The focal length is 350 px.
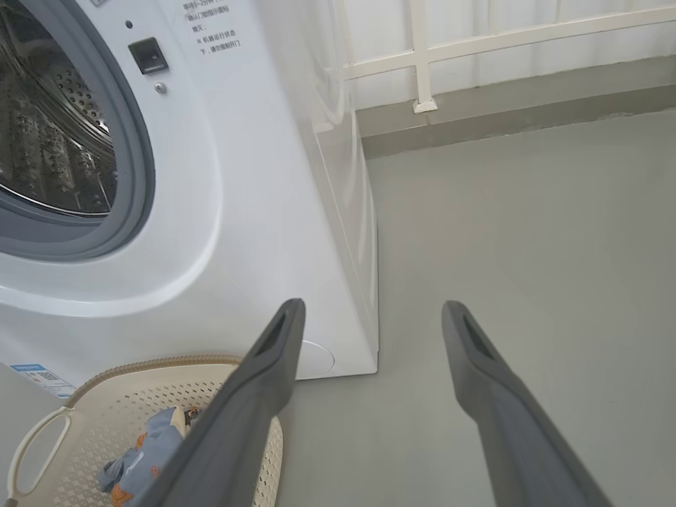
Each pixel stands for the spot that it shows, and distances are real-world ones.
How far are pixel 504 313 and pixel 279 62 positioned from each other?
47.6cm

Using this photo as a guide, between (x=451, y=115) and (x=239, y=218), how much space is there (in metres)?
0.82

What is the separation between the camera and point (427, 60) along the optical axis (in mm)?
892

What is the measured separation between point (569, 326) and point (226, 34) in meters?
0.55

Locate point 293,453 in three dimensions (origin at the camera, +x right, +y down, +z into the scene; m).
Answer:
(-0.059, 0.265, 0.461)

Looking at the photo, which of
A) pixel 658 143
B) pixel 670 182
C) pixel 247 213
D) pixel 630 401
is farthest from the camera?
pixel 658 143

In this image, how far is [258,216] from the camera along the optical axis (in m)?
0.32

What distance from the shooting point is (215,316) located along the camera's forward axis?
1.391 feet

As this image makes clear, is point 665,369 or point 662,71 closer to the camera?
point 665,369

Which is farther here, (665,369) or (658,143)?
(658,143)

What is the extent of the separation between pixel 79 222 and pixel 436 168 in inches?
30.19

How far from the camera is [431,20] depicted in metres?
0.89

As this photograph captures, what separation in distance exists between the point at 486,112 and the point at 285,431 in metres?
0.91

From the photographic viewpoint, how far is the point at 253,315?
0.42m

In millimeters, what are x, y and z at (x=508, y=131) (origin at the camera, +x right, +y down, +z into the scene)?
(483, -348, 955)

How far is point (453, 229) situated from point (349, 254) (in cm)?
39.9

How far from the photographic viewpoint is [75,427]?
45.5cm

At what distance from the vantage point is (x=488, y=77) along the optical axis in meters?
1.03

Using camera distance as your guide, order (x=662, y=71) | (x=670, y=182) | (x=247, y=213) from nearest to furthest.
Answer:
(x=247, y=213) < (x=670, y=182) < (x=662, y=71)

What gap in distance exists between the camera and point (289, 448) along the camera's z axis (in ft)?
1.54

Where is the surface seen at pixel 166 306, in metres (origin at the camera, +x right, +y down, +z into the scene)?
(-0.199, 0.062, 0.418)

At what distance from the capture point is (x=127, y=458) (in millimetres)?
479

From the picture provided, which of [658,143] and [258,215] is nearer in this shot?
[258,215]
